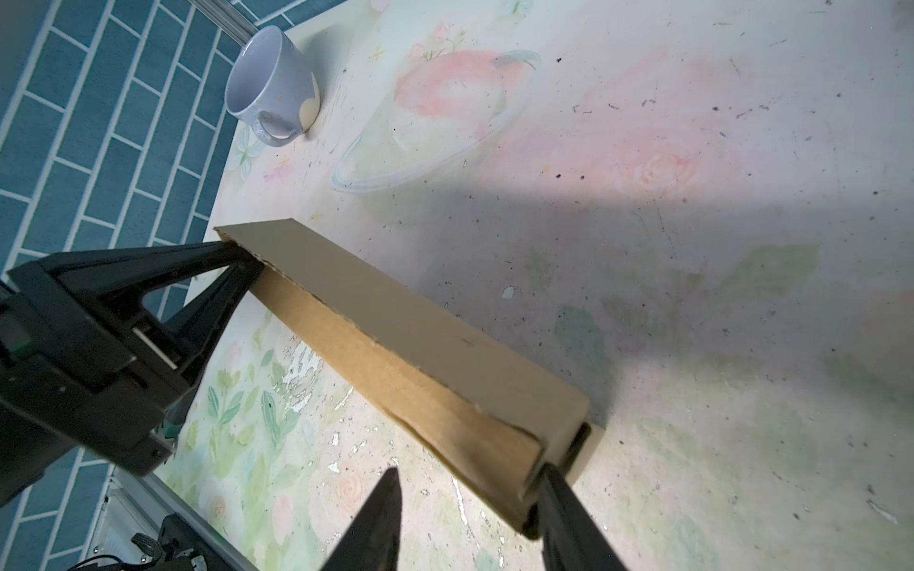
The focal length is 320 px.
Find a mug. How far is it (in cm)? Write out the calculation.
Location: (271, 88)
Edge pixels: (244, 122), (303, 56)
Apparent size = √((303 − 244)² + (122 − 56)²) = 89 px
Actual size ≈ 11.1 cm
Depth = focal length × actual size / apparent size = 320 × 11.1 / 89 = 39.9 cm
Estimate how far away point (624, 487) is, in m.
0.21
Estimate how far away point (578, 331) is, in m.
0.24
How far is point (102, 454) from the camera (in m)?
0.13
